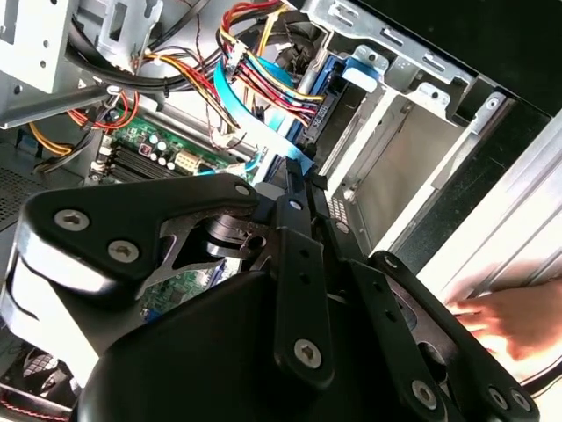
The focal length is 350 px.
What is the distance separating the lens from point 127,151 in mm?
340

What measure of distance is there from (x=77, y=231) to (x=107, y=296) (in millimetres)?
14

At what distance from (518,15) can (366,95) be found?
0.222ft

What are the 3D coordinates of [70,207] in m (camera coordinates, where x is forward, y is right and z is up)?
(0.072, -0.044, 0.000)

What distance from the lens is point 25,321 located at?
0.075 m

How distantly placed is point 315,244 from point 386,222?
6.79 inches

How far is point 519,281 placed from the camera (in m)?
0.399

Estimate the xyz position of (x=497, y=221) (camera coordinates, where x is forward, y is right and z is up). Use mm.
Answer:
(371, 234, -13)

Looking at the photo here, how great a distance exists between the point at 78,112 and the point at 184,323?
29.1 cm

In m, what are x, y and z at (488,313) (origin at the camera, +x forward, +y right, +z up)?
(0.389, 0.237, -0.118)

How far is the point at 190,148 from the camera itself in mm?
341

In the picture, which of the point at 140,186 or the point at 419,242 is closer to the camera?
the point at 140,186

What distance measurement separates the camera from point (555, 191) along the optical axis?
0.351 metres

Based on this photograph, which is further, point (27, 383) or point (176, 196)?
point (27, 383)

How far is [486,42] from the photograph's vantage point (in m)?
0.143

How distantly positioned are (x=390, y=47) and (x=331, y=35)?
2.10 inches

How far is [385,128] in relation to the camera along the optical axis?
32.9 centimetres

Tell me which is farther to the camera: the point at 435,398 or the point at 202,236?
the point at 202,236

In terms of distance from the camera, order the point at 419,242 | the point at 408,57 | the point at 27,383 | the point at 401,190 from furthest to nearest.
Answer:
1. the point at 27,383
2. the point at 401,190
3. the point at 419,242
4. the point at 408,57

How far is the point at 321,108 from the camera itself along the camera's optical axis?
0.560 feet

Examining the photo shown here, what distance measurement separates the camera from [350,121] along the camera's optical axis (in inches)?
7.18

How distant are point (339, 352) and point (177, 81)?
10.08 inches

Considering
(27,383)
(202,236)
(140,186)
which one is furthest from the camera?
(27,383)
